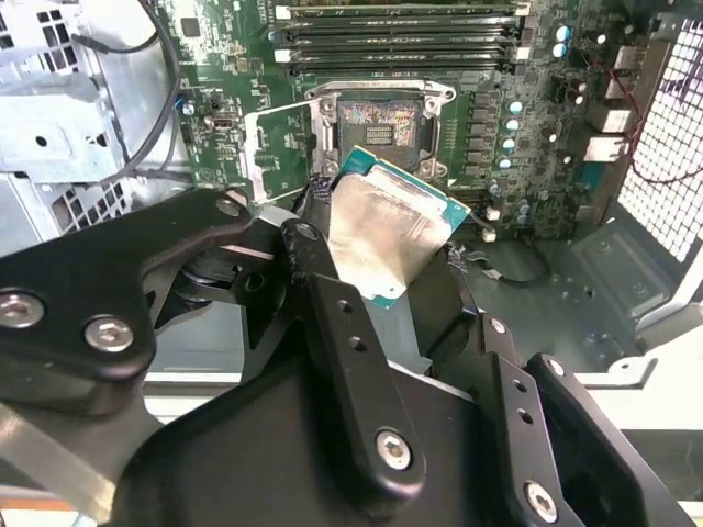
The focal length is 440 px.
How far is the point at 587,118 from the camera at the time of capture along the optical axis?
29.6 cm

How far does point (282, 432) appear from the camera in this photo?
64 millimetres

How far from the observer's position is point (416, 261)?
0.153 m

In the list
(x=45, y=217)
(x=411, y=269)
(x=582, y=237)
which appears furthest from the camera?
(x=582, y=237)

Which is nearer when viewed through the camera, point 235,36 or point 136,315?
point 136,315

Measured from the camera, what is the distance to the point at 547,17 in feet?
0.875

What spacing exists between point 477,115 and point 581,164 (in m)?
0.091

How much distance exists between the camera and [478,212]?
1.122 ft

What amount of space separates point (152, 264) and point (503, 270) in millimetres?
298

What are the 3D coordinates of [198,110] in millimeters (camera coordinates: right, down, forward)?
(-106, -106, 305)

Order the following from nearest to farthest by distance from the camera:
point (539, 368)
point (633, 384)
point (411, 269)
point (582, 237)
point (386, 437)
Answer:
point (386, 437) < point (539, 368) < point (411, 269) < point (633, 384) < point (582, 237)

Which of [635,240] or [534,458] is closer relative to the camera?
[534,458]

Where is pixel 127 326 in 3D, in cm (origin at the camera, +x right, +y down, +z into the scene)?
(-3.2, 0.9, 6.3)

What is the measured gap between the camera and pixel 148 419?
62 mm

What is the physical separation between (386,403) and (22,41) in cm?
30.1

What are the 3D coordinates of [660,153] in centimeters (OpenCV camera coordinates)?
(18.4, -6.4, 25.4)

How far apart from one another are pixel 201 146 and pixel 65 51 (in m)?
0.101

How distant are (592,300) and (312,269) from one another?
0.809ft

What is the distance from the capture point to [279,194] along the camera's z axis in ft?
1.123

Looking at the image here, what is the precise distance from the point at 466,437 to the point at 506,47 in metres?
0.262

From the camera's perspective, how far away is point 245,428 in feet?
0.202

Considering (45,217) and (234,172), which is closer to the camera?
(45,217)

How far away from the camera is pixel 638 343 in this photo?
23.6 centimetres
